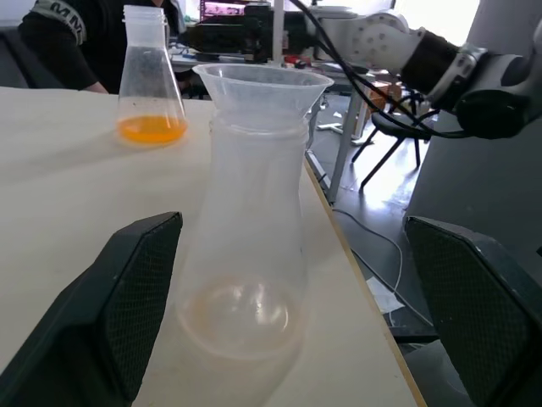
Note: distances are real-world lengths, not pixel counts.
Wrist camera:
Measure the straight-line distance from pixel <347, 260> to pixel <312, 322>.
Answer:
74 mm
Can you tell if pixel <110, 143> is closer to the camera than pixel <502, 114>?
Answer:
no
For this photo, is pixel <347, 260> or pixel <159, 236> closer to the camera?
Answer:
pixel <159, 236>
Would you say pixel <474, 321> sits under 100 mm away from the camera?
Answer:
yes
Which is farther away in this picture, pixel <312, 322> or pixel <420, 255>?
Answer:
pixel <312, 322>
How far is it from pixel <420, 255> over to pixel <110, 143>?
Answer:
410 mm
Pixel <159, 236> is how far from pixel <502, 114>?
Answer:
344 mm
